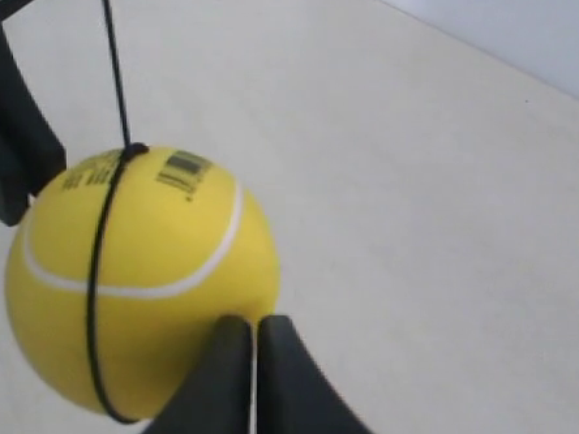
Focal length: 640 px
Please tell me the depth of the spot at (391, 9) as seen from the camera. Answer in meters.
0.749
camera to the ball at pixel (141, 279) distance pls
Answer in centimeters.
10.9
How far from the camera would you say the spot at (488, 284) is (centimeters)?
35.4
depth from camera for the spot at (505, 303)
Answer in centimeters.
34.3
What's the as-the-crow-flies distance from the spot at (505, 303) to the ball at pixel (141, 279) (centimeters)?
27.3
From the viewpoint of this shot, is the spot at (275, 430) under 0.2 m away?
yep
